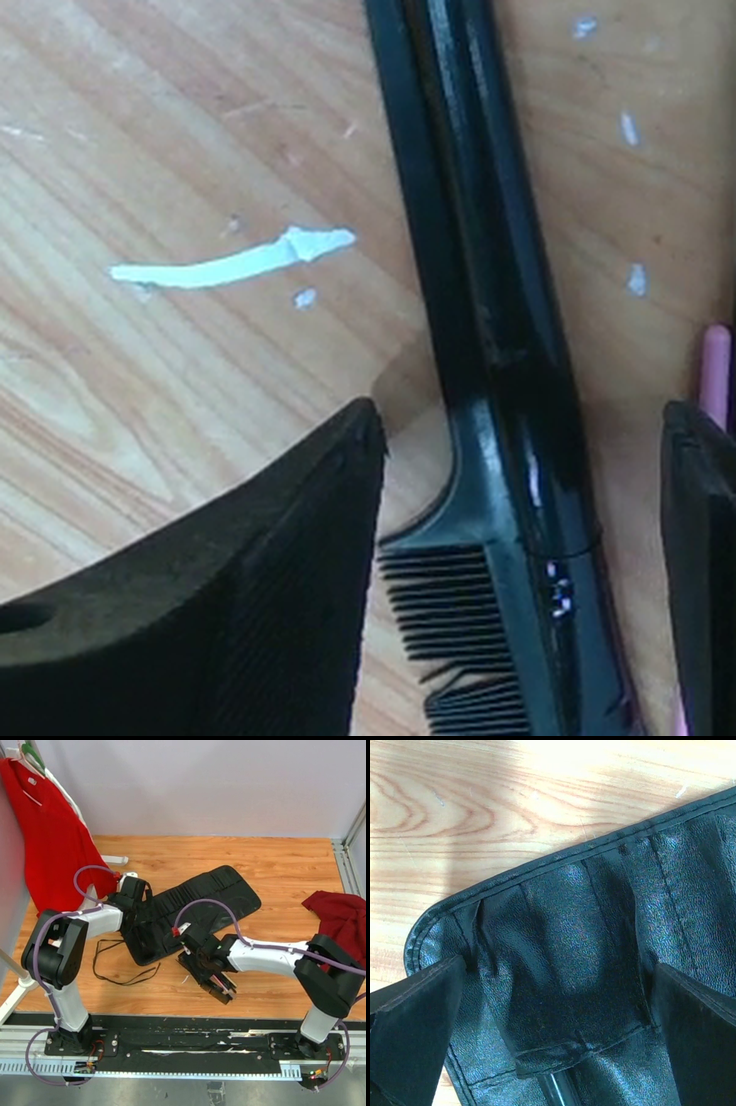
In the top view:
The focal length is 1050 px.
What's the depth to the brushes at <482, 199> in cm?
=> 13.3
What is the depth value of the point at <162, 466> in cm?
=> 16.7
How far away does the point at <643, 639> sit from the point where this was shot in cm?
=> 16.8
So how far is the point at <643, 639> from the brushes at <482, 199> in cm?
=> 8.0
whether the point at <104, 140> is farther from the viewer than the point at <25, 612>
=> yep
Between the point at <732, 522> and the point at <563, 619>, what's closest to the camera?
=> point at <732, 522>
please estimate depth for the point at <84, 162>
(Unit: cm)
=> 14.5
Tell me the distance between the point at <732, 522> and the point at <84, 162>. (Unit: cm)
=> 9.6
